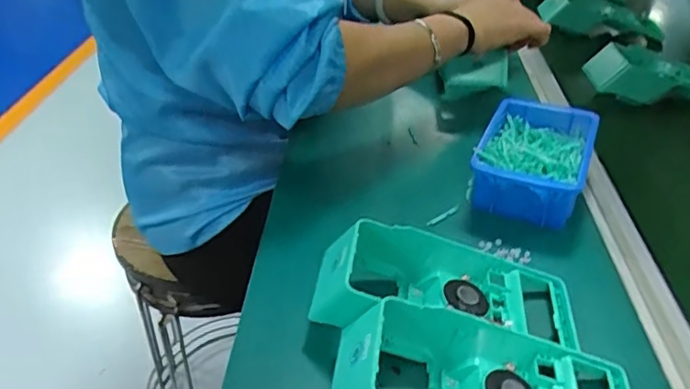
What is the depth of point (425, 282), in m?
0.400
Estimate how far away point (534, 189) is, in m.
0.539
